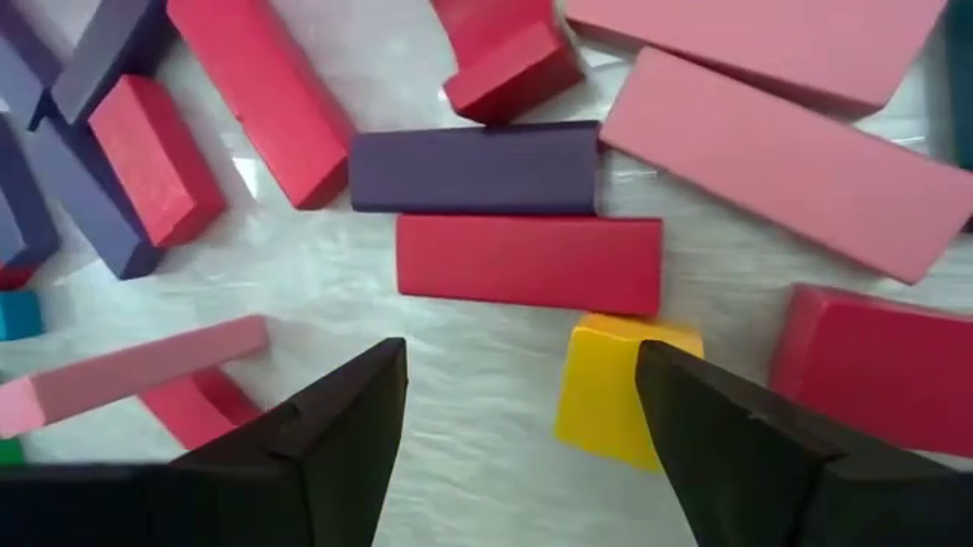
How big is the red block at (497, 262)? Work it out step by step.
Actual size ≈ 7.5 cm
Opposite edges: (397, 260), (659, 267)
Apparent size = √((659 − 397)² + (267 − 260)²) = 262 px
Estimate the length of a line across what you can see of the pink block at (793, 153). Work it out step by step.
Actual size ≈ 2.4 cm
Opposite edges: (766, 217), (811, 113)
Apparent size = √((811 − 766)² + (217 − 113)²) = 113 px
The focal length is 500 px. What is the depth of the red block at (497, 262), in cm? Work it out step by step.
Distance = focal length × actual size / apparent size = 500 × 7.5 / 262 = 14.3 cm
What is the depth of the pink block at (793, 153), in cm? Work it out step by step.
Distance = focal length × actual size / apparent size = 500 × 2.4 / 113 = 10.6 cm
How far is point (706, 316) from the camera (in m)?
0.134
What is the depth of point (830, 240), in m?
0.108
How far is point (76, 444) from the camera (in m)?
0.268
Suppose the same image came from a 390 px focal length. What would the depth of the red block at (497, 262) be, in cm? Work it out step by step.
Distance = focal length × actual size / apparent size = 390 × 7.5 / 262 = 11.2 cm
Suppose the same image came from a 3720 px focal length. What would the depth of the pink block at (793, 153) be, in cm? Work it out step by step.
Distance = focal length × actual size / apparent size = 3720 × 2.4 / 113 = 79.0 cm
